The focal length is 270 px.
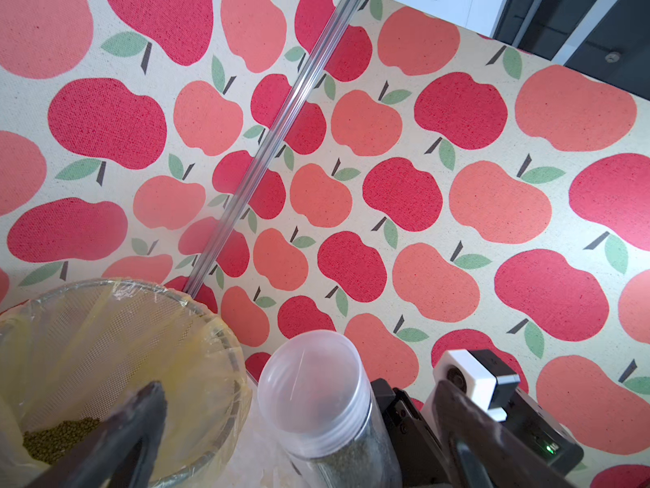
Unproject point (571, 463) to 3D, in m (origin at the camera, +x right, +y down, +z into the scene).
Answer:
(0.170, 0.143, 0.210)

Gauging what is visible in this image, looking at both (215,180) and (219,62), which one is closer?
(219,62)

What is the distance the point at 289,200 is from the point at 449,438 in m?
0.71

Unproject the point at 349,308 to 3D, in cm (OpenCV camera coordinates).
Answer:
(5.7, 15.2, 70.7)

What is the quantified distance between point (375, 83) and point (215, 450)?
74.4 cm

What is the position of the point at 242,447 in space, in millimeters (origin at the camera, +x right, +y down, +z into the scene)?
(-173, 394, 557)

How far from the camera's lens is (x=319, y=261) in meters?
0.73

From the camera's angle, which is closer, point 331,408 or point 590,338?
point 331,408

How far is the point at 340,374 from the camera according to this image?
0.15 metres

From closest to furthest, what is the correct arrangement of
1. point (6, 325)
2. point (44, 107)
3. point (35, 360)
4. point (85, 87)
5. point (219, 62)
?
point (6, 325), point (35, 360), point (44, 107), point (85, 87), point (219, 62)

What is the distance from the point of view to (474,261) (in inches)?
24.44

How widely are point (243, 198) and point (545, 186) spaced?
2.327 ft

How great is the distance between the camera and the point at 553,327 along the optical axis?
583 millimetres

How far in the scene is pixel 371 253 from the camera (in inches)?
27.12

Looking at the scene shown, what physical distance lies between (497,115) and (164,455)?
2.577ft

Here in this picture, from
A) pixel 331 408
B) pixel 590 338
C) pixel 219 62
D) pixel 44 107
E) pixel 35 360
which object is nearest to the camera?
pixel 331 408

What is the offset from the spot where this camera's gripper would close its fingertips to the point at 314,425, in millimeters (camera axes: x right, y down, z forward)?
(3, 36, 42)

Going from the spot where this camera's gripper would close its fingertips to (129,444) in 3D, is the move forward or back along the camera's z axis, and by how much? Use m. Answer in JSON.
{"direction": "back", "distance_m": 0.024}

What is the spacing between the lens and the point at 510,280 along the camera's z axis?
0.60 metres

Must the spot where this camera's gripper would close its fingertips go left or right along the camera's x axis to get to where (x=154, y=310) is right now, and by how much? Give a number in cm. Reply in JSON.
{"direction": "left", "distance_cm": 23.0}

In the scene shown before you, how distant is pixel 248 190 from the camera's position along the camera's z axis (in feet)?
2.58

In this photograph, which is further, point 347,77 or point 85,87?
point 347,77

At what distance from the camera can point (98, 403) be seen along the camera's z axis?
1.256 ft

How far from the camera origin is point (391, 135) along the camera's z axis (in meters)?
0.68

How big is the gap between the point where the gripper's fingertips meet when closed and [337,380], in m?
0.06

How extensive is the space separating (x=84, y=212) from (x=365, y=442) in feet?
1.91

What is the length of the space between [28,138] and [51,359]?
11.42 inches
